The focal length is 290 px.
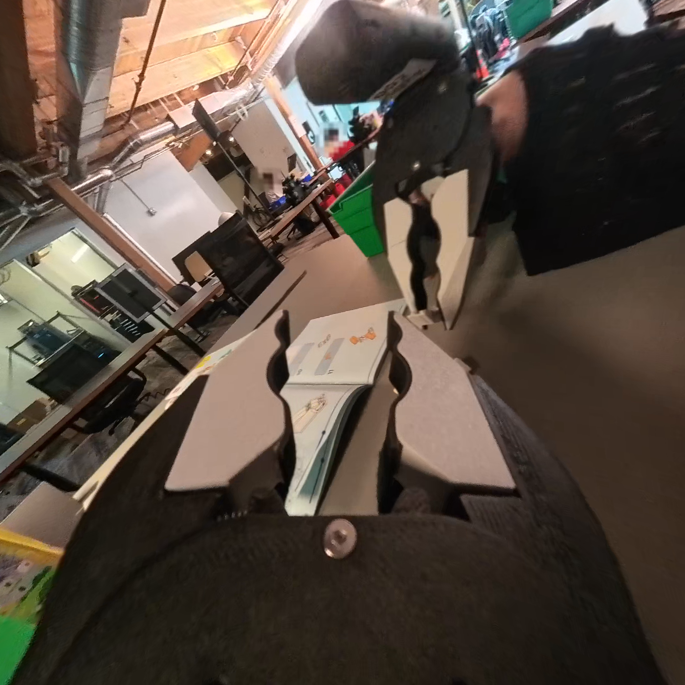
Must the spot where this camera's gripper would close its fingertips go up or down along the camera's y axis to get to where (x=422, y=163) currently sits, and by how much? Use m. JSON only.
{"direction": "up", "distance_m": 0.105}

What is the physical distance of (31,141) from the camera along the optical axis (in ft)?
10.87

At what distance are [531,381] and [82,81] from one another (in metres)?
4.33

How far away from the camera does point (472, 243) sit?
0.605ft

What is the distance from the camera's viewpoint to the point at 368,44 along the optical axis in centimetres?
13.2

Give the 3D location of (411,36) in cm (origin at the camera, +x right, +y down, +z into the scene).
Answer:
(3.6, -16.0, 15.0)

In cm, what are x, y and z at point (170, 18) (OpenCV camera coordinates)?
(-221.6, -415.9, 369.2)

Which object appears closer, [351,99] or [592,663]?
[592,663]

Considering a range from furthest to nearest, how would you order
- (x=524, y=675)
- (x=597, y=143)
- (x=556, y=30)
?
(x=556, y=30) → (x=597, y=143) → (x=524, y=675)

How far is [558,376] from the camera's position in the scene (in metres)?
0.17

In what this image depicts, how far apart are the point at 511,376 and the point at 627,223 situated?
0.479 ft

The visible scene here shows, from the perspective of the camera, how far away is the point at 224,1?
4.21 m

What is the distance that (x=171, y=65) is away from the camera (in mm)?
4705

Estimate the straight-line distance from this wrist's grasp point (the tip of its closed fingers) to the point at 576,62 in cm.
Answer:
24.9

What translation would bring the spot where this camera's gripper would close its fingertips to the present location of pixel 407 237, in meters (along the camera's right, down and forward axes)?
(0.048, -0.063, 0.063)

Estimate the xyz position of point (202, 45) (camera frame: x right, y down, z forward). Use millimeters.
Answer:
(-2381, -5070, 4899)

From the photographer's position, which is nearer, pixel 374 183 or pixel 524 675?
pixel 524 675

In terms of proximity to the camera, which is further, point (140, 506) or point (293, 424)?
point (293, 424)

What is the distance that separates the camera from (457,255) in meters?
0.19

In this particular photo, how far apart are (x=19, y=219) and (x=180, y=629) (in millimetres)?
6148

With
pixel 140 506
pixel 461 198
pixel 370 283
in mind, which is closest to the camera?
pixel 140 506

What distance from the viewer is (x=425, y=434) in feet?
0.24

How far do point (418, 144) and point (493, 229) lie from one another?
18.6 centimetres

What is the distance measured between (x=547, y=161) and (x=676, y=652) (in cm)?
27.9

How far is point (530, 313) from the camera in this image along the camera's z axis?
217 millimetres

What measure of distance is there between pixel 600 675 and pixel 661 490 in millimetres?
126

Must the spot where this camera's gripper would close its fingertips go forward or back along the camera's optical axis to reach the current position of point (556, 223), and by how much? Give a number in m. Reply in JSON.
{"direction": "forward", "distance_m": 0.079}
